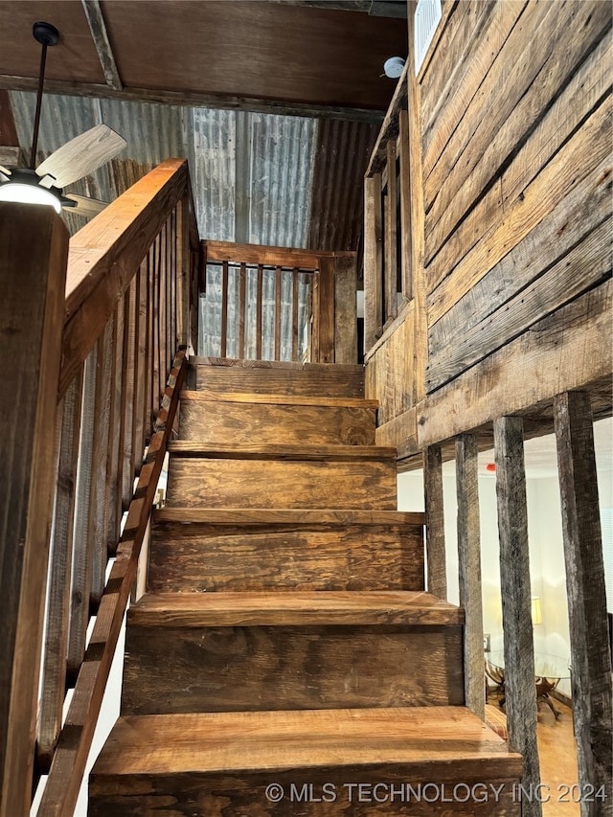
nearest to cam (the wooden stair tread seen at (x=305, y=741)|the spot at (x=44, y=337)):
spot at (x=44, y=337)
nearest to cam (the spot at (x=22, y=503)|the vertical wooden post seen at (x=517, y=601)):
spot at (x=22, y=503)
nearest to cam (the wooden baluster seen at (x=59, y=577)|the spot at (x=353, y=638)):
wooden baluster seen at (x=59, y=577)
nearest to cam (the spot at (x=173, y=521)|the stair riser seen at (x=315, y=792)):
stair riser seen at (x=315, y=792)
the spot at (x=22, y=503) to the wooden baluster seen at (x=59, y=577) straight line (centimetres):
31
